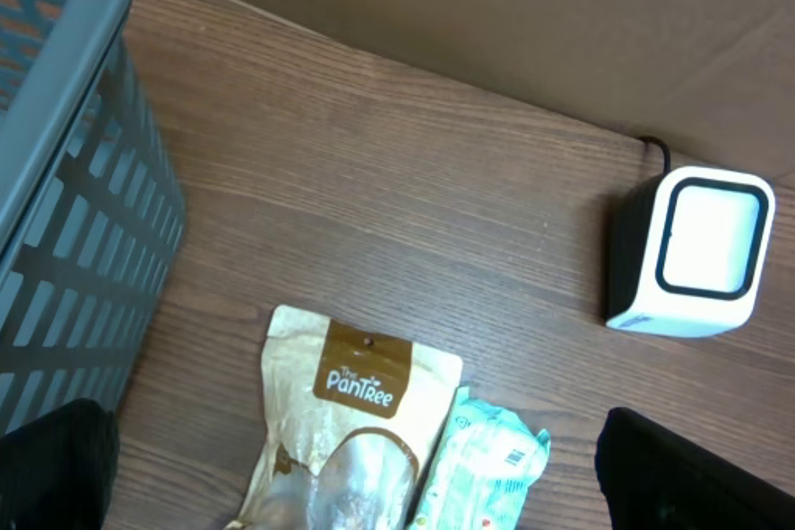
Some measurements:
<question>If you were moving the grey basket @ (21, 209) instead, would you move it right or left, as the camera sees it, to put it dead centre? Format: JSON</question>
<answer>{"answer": "right"}</answer>
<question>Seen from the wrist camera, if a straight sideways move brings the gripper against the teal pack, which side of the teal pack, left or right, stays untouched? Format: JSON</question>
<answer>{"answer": "right"}</answer>
